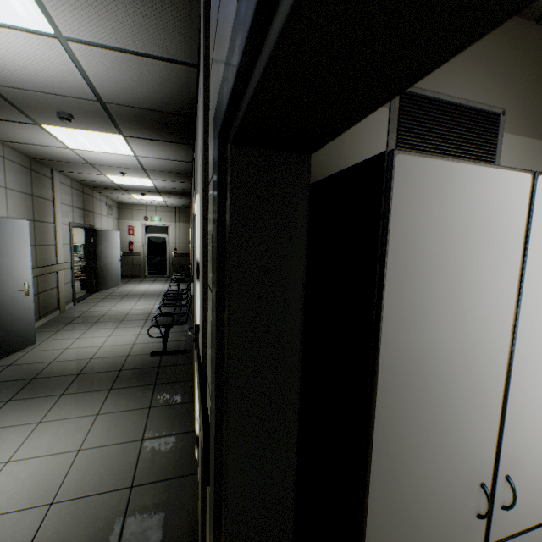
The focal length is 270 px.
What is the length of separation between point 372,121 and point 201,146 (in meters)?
0.93

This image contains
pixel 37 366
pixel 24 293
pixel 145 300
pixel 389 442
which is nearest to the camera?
pixel 389 442

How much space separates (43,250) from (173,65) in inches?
212

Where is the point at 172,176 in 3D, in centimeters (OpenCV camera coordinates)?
(-231, -221, 635)

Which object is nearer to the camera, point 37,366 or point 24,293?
point 37,366

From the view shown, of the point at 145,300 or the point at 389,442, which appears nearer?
the point at 389,442

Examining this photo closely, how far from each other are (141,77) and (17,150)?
157 inches

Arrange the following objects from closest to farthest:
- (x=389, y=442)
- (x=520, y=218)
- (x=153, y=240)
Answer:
1. (x=389, y=442)
2. (x=520, y=218)
3. (x=153, y=240)

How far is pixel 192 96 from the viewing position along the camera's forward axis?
275 cm

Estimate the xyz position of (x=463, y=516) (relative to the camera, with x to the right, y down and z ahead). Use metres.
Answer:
(0.74, 0.95, 1.05)

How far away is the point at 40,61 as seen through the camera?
228 cm

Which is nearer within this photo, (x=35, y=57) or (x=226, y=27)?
(x=226, y=27)

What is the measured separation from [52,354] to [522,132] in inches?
237

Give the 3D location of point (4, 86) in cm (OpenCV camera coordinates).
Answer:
(-267, -185, 272)

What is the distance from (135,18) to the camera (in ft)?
5.90

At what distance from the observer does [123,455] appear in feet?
7.57

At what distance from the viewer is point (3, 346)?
3951 millimetres

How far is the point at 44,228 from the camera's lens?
5723mm

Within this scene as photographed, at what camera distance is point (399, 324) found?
852 millimetres

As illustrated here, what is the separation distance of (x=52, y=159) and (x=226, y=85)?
656cm

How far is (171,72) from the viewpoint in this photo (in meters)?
2.37

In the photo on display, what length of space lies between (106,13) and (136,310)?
625 centimetres

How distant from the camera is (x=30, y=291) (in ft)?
14.3
